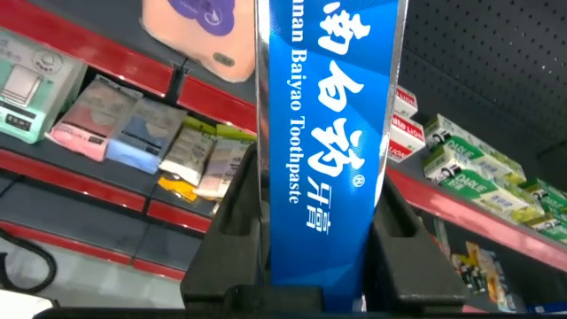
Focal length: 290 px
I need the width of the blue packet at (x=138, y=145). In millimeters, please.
About 123 mm
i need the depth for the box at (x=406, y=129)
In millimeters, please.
About 419 mm
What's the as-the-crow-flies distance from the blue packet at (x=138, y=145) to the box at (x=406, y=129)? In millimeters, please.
About 589 mm
